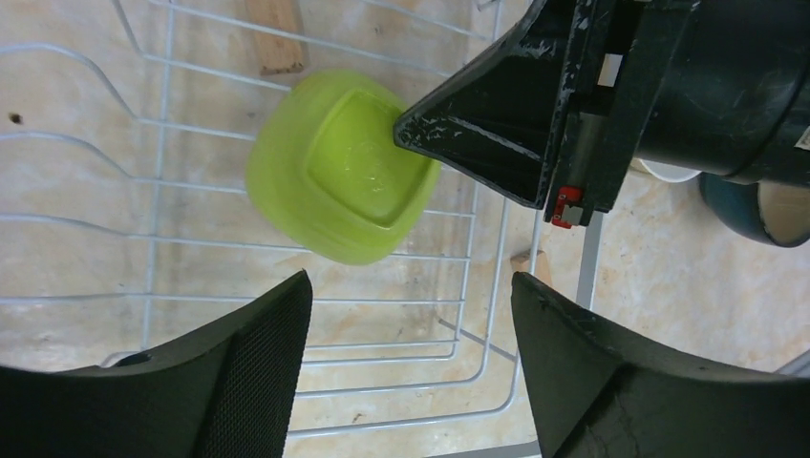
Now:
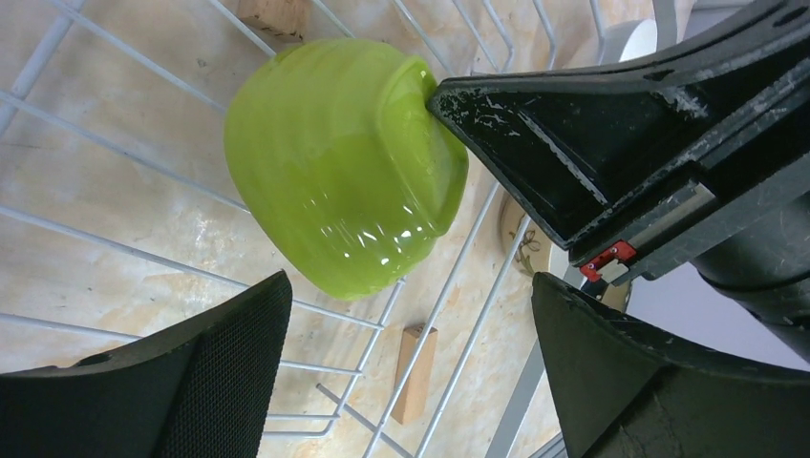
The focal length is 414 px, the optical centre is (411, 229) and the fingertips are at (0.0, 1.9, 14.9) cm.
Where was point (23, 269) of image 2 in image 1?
[208, 275]
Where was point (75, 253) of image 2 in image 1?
[230, 258]
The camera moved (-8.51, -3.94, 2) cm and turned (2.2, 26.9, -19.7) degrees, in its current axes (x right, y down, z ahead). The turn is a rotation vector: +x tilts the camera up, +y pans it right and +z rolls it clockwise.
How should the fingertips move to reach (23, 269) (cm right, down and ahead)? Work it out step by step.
Match in image 1: (208, 275)
Lens distortion: small
With the camera's turn undone = (208, 275) rotated by (-2.2, -26.9, 19.7) degrees = (-146, 166)
Disparity in x = -146 − 23 = -169 px
Pixels from centre = -146 − 411 = -557 px
Depth = (focal length × move right − pixels from centre × move ahead) ÷ disparity = (414 × (-8.51) − (-557) × 2) ÷ (-169) = (-3523.14 − (-1114)) ÷ (-169) = -2409.14 ÷ (-169) = 14.3 cm
Right of the camera ≈ -13.6 cm
Down from the camera ≈ 1.4 cm
Offset = (right, down, depth) − fingertips = (-13.6, 1.4, 14.3) − (0.0, 1.9, 14.9) = (-13.6, -0.5, -0.6) cm
Between the fingers? no
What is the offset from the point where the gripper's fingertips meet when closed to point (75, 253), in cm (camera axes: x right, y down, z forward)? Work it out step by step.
Match in image 1: (230, 258)
Lens distortion: small
With the camera's turn undone = (230, 258) rotated by (-2.2, -26.9, 19.7) degrees = (-89, 156)
Disparity in x = -89 − 75 = -164 px
Pixels from centre = -89 − 411 = -500 px
Depth = (focal length × move right − pixels from centre × move ahead) ÷ disparity = (414 × (-8.51) − (-500) × 2) ÷ (-164) = (-3523.14 − (-1000)) ÷ (-164) = -2523.14 ÷ (-164) = 15.4 cm
Right of the camera ≈ -12.7 cm
Down from the camera ≈ 0.9 cm
Offset = (right, down, depth) − fingertips = (-12.7, 0.9, 15.4) − (0.0, 1.9, 14.9) = (-12.7, -1.0, 0.5) cm
Between the fingers? no
